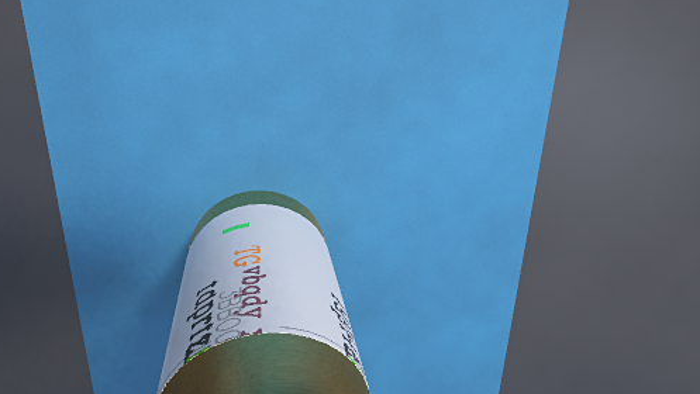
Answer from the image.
(1) What is the depth value of pixel x=85, y=389? Use centimetres. A rough figure will do.
Solution: Around 24 cm.
(2) Can you measure pixel x=134, y=148 to the bottle located at x=255, y=334? Use centimetres. A rough figure will do.
Solution: Around 11 cm.
(3) Camera distance of pixel x=658, y=258? Use centimetres. A rough figure will do.
Solution: Around 27 cm.
